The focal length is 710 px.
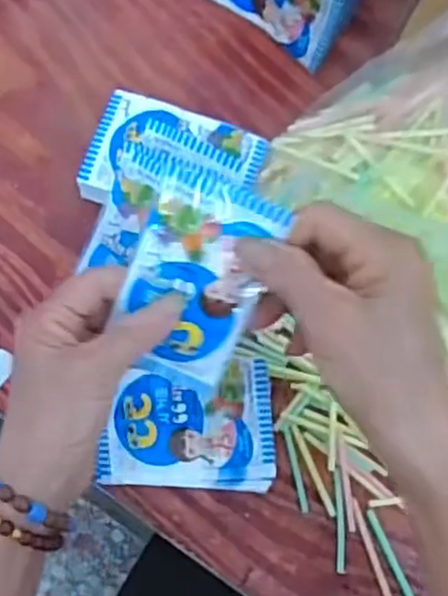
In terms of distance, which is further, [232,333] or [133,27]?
[133,27]

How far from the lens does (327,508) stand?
43.2 cm

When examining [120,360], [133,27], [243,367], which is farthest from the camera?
[133,27]

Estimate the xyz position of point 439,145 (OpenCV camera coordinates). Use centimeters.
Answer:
(12.6, -8.8, 47.5)

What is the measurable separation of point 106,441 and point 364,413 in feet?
0.55

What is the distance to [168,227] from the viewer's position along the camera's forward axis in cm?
35.1

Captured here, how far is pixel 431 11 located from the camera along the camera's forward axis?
17.25 inches

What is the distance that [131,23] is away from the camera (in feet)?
1.73

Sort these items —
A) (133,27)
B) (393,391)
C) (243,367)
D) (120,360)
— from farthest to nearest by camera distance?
(133,27), (243,367), (120,360), (393,391)

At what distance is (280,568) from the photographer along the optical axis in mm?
415

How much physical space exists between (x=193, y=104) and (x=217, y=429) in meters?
0.23

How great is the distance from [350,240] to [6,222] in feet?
0.80

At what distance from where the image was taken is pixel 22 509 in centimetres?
31.1

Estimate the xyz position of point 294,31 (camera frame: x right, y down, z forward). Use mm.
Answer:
(42, -171, 519)

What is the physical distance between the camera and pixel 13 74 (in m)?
0.51

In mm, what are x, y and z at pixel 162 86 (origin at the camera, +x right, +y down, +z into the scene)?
(-45, -142, 520)

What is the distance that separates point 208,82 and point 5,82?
140 millimetres

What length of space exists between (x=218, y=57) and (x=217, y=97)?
0.095ft

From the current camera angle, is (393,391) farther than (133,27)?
No

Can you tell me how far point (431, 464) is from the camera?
1.001 feet

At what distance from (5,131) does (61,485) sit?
10.75 inches

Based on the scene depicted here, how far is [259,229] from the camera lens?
35.4 cm
